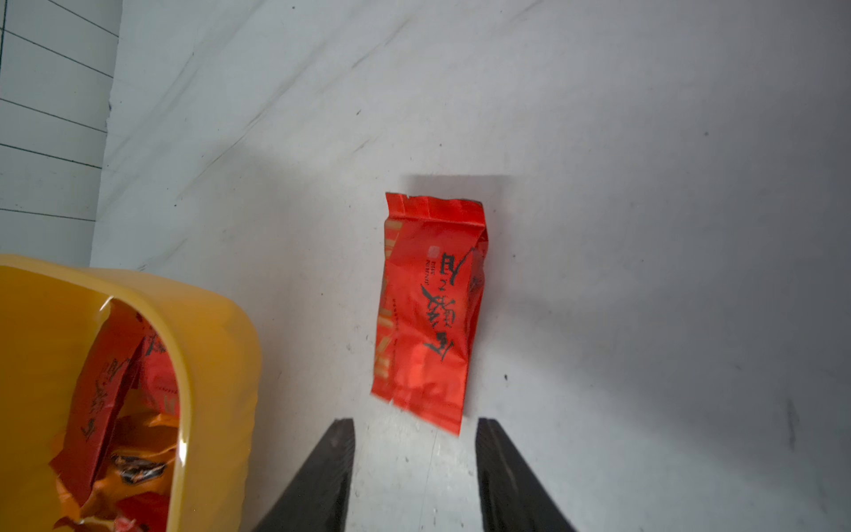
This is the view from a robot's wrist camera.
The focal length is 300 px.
**Question:** How much reach is still needed along the approach axis to get level with the red sachet at pixel column 435, row 231? Measure in millimetres. Leave out the unit.
**Answer:** 69

**Question:** Alignment to the red sachet at pixel column 435, row 231, two components please: lateral and vertical. Measure in millimetres.
**Answer:** 7 to the right / 39 up

